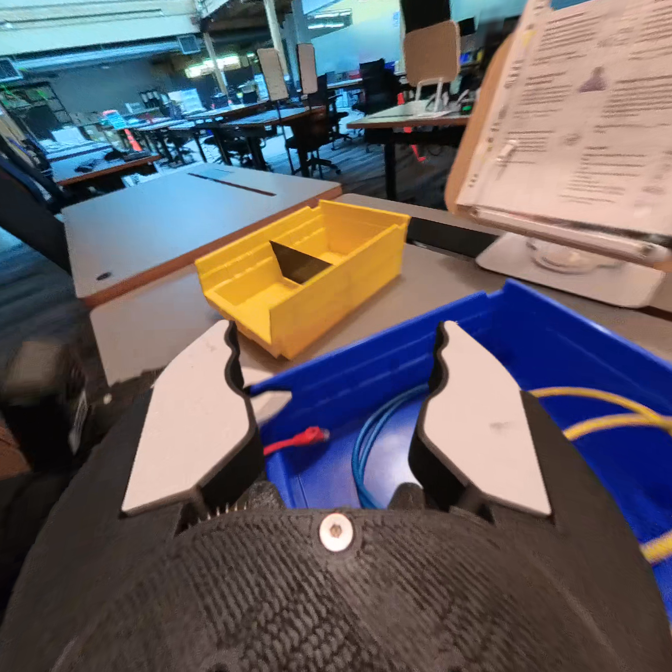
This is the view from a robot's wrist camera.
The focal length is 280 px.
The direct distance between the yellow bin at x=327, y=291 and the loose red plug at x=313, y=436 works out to 19.3 cm.
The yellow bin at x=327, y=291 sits 38.2 cm from the camera.
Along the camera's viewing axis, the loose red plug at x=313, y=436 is 26.9 cm out.
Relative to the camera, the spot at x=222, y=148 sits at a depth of 416.7 cm.
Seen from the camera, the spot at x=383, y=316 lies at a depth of 43.8 cm.
